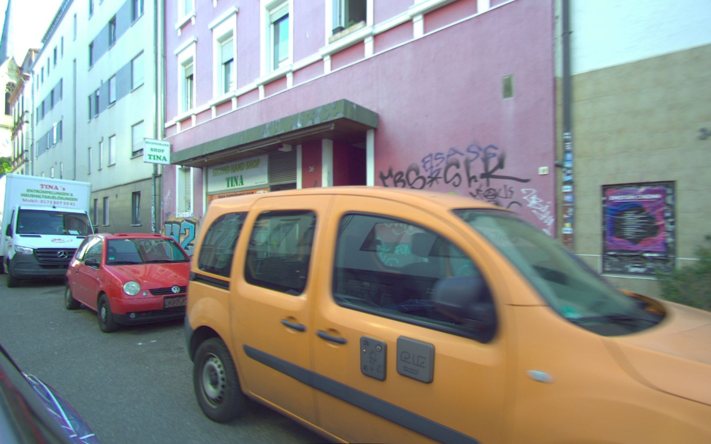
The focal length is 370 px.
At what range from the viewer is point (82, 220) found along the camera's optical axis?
11996 millimetres

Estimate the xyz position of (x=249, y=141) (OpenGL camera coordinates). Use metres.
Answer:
(-2.21, 1.71, -8.16)

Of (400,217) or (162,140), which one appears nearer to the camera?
(400,217)

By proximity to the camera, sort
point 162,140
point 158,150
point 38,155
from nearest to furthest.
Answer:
point 158,150
point 162,140
point 38,155

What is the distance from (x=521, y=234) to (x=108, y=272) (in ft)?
19.3

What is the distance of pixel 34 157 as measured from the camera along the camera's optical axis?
3213 cm

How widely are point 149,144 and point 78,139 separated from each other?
14.0 metres

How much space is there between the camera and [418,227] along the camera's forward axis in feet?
6.17

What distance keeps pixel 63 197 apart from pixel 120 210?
5.24 metres

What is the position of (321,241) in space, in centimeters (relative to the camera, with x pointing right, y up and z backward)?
(-33, -23, -430)

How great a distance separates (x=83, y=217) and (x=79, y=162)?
13.7 m

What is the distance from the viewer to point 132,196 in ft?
52.4

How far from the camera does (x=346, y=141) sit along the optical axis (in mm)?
8276

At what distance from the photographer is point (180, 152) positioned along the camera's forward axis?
10.4m

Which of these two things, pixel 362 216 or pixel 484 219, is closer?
pixel 484 219

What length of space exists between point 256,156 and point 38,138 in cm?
3254

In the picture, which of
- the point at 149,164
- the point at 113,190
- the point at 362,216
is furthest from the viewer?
the point at 113,190

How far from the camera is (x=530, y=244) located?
1.66m

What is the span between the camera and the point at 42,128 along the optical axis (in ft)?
98.9

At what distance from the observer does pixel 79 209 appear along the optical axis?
39.5ft

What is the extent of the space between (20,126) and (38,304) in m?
43.2

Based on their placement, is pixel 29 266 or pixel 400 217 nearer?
pixel 400 217

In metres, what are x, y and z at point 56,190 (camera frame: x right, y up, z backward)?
(-9.30, 0.94, -11.72)
